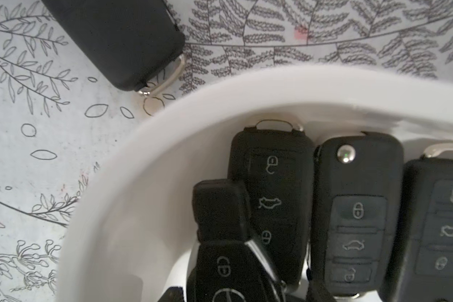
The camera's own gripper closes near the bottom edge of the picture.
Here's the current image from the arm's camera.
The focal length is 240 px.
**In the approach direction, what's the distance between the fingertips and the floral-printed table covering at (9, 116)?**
4.0 centimeters

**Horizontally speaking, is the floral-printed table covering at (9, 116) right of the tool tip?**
no

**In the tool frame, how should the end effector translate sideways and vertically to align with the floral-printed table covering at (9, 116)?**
left: 10.1 centimeters and up: 5.5 centimeters

